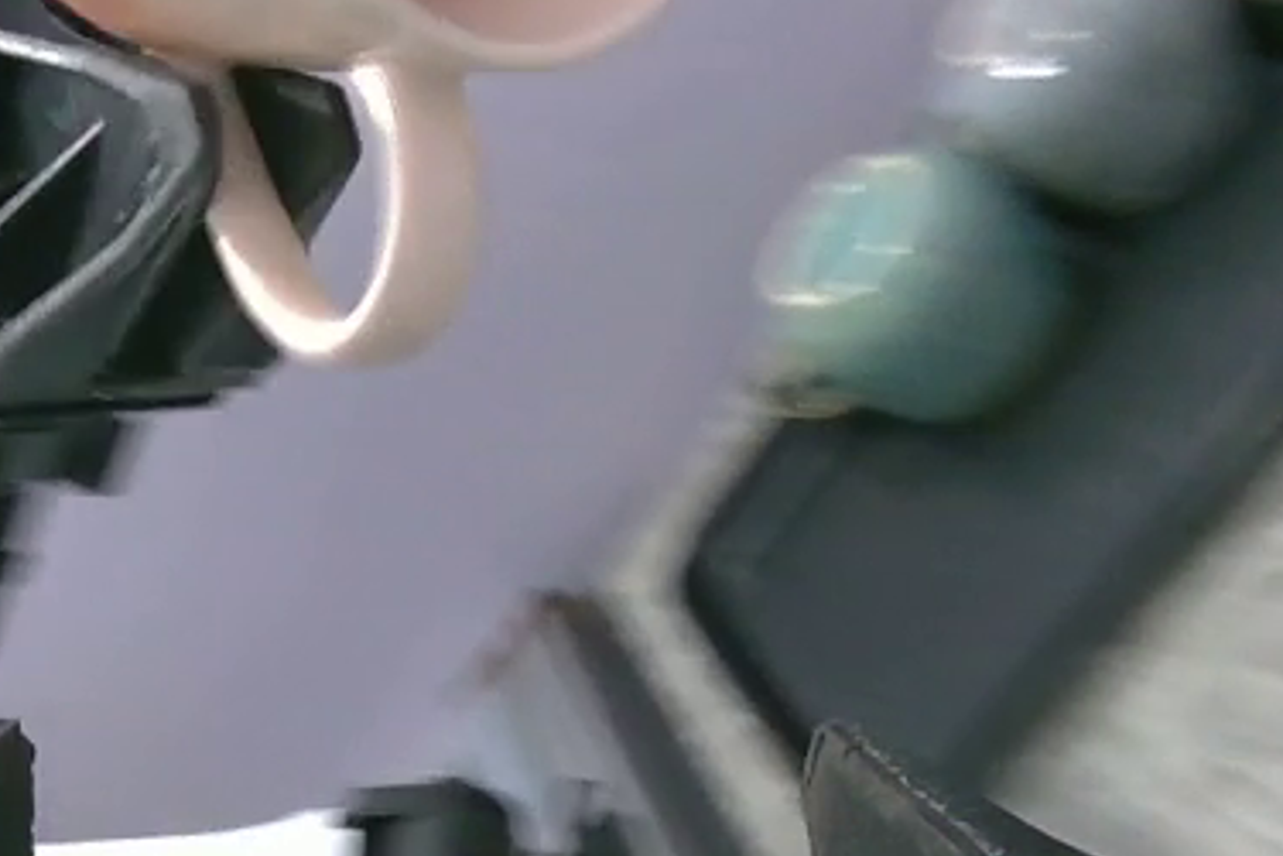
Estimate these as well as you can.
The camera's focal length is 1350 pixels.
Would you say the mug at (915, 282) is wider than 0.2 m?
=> no
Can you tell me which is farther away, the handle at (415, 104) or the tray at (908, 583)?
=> tray
